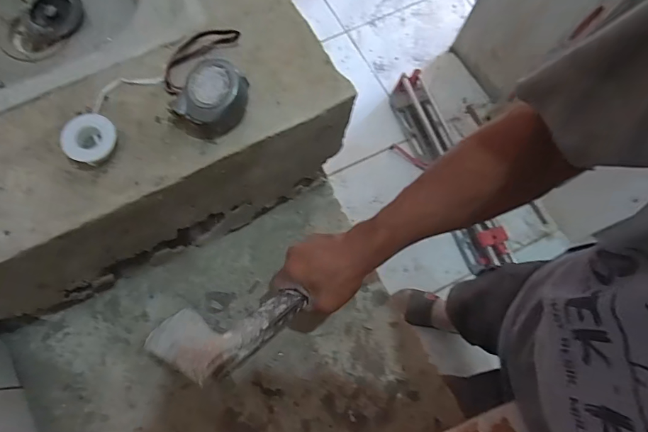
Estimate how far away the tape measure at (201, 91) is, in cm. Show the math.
Endpoints: (209, 29), (210, 139)
Actual span: about 10.9 cm
Apparent span = sqrt((210 - 209)^2 + (139 - 29)^2) = 110 px
Focal length: about 400 px
Distance from the camera = focal length * actual span / apparent span = 400 * 10.9 / 110 = 39.6 cm
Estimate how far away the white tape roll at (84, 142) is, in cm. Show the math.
Endpoints: (59, 139), (117, 139)
Actual span: about 5.7 cm
Apparent span = 117 - 59 = 58 px
Distance from the camera = focal length * actual span / apparent span = 400 * 5.7 / 58 = 39.3 cm
